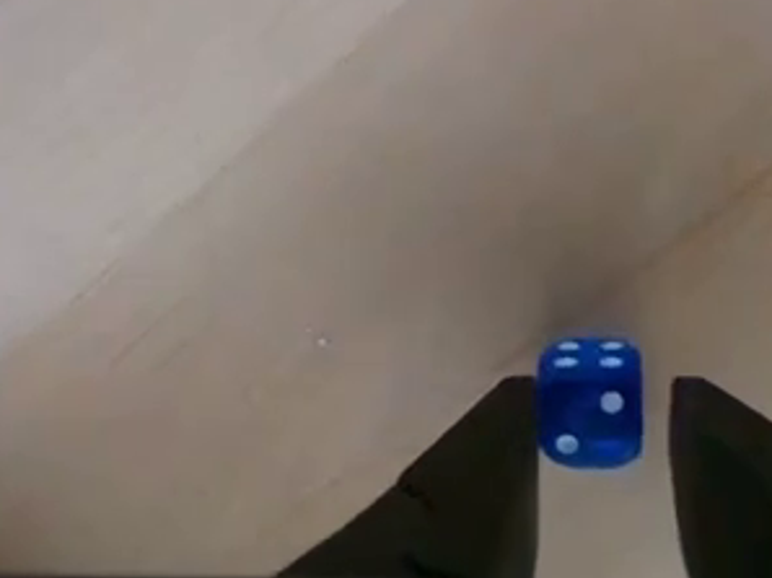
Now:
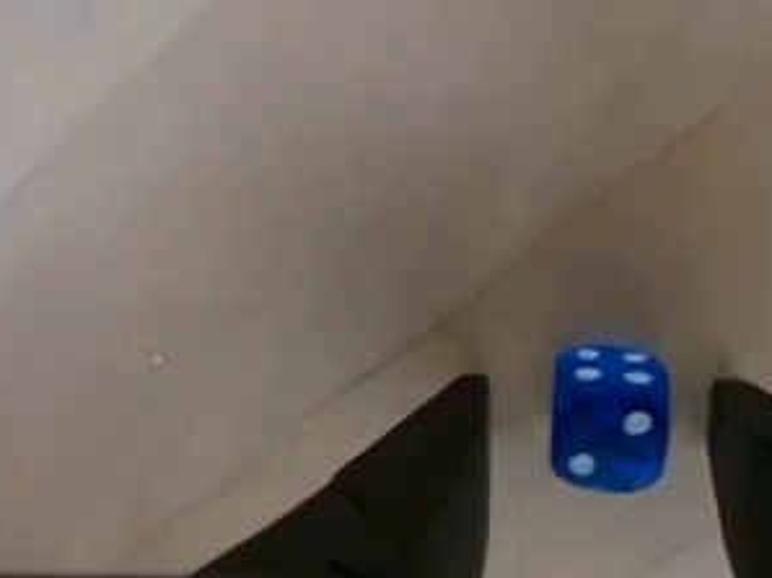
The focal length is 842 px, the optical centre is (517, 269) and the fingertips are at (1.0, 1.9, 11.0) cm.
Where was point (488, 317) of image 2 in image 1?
[623, 313]
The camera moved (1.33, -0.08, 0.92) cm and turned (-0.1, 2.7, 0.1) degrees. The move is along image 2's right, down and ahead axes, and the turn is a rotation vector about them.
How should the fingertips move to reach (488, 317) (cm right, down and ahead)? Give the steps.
Same point in image 1: (623, 313)
Lens distortion: small
Without the rotation = (623, 313) rotated by (0.1, -2.7, -0.1) degrees = (583, 311)
Disparity in x = 583 - 488 = 95 px
Pixels from centre = 583 - 517 = 66 px
Depth = (focal length × move right - pixels from centre × move ahead) / disparity = (842 × 1.33 - 66 × 0.92) / 95 = (1119.86 - 60.72) / 95 = 1059.14 / 95 = 11.1 cm
Right of the camera = (x - centre x) × depth / focal length = (488 - 517) × 11.1 / 842 = -0.4 cm
Down from the camera = (y - centre y) × depth / focal length = (317 - 269) × 11.1 / 842 = 0.6 cm
From the fingertips = (right, down, depth) - fingertips = (-0.4, 0.6, 11.1) - (1.0, 1.9, 11.0) = (-1.4, -1.3, 0.1) cm
Between the fingers? maybe
